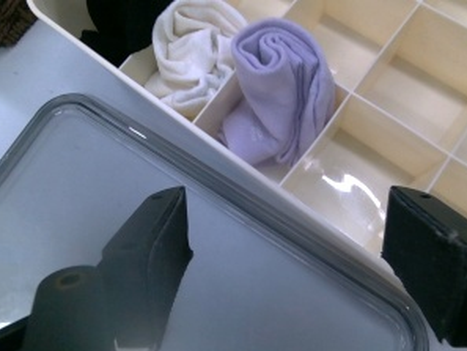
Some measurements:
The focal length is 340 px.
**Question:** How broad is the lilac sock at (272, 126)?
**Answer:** 47 millimeters

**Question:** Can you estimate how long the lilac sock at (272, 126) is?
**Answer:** 69 millimeters

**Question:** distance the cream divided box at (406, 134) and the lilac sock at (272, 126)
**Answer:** 69 millimeters

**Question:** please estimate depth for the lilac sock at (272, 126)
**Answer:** 183 millimeters

